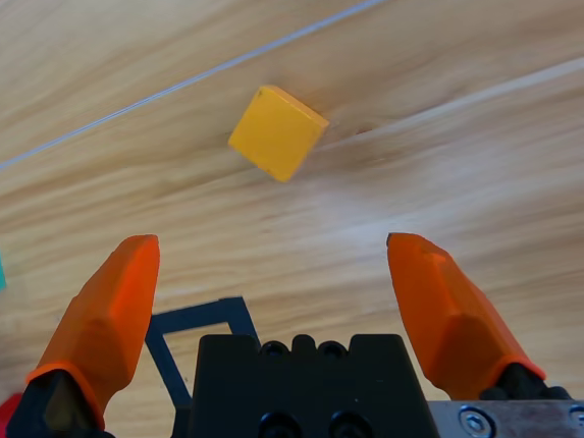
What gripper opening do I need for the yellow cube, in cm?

4.1 centimeters

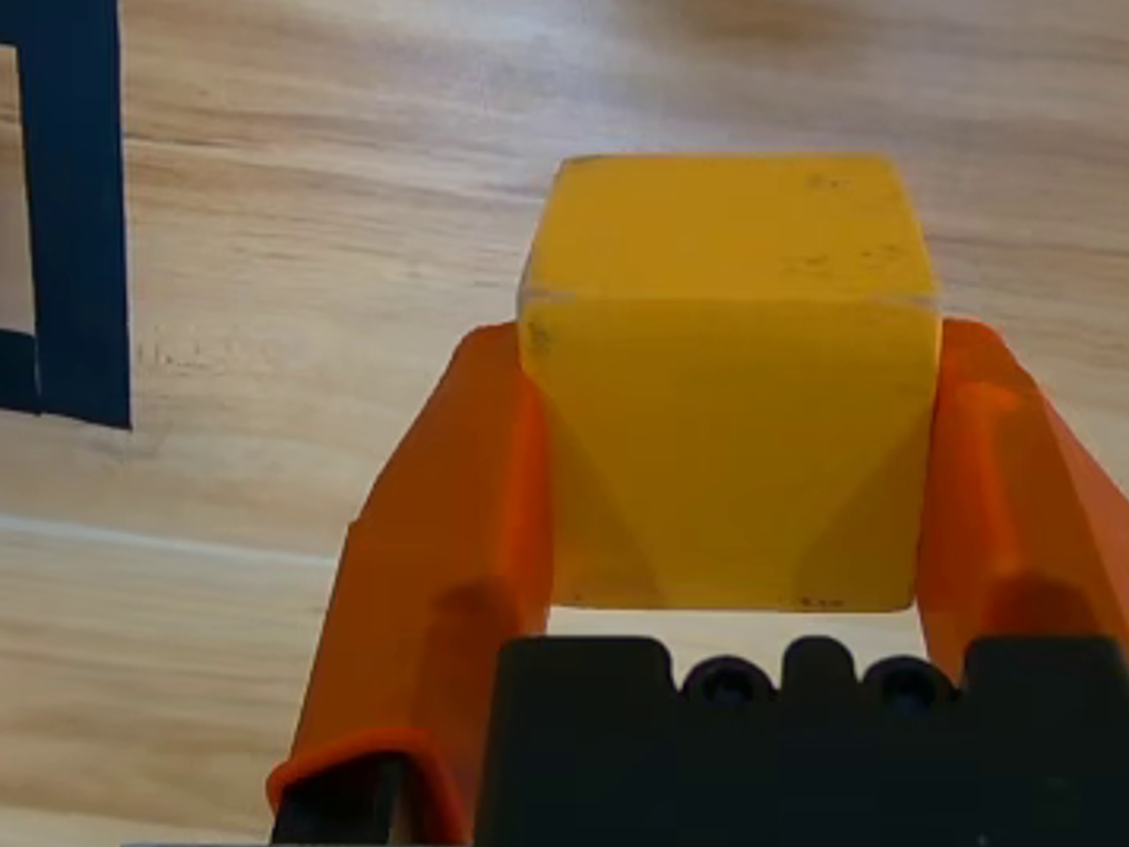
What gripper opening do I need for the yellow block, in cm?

4.0 centimeters

